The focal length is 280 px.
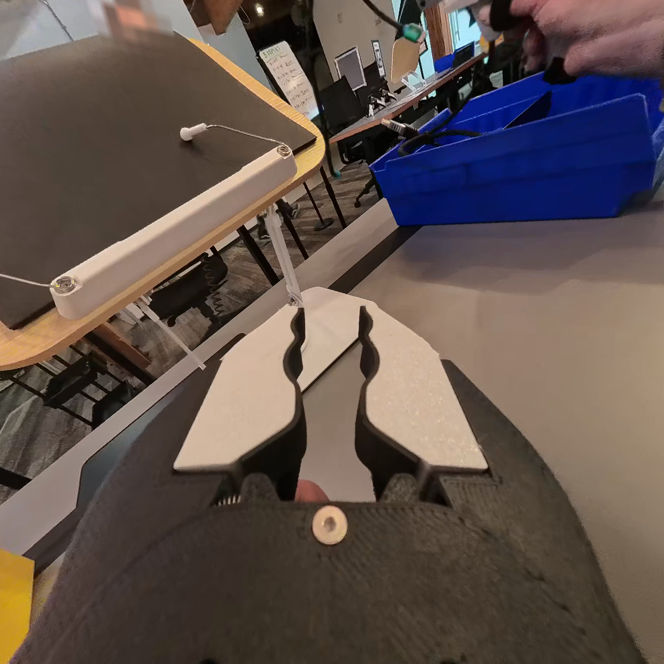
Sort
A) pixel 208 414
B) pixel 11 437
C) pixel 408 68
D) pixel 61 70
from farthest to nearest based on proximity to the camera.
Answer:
1. pixel 11 437
2. pixel 408 68
3. pixel 61 70
4. pixel 208 414

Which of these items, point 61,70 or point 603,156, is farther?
point 61,70

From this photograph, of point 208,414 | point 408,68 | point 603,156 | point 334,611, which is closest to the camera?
point 334,611

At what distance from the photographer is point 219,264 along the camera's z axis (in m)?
1.61

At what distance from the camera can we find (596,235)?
260 mm

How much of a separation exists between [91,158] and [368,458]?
305mm

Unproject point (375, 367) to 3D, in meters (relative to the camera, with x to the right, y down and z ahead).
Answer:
(0.014, 0.011, 0.091)

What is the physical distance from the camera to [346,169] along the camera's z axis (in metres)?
4.85

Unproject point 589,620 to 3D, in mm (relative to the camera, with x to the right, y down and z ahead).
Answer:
(39, 43, 42)

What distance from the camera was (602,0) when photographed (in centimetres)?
23.0

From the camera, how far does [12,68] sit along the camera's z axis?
0.26 metres

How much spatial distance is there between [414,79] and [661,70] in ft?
8.74

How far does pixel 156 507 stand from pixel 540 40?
489mm

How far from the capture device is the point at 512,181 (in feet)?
0.97

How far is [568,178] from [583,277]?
0.348 ft

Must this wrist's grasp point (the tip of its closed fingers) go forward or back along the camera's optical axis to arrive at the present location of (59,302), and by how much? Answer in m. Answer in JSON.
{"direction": "forward", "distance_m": 0.027}

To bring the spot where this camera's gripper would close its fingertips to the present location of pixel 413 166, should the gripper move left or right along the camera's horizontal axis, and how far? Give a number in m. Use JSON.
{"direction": "right", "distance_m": 0.105}

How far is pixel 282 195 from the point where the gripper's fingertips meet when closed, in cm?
16.9

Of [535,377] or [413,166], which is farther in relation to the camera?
[413,166]

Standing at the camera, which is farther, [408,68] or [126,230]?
[408,68]

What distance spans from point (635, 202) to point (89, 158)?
1.610 ft

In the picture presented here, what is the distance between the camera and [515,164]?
283 millimetres

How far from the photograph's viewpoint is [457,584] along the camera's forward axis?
4.2cm

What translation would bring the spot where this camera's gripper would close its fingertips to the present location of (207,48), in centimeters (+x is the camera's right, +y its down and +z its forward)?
(-13.7, -30.1, 16.3)

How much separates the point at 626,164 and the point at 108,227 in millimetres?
412

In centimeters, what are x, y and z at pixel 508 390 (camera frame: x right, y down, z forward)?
(12.1, 4.0, 19.1)

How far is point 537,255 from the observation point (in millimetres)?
274
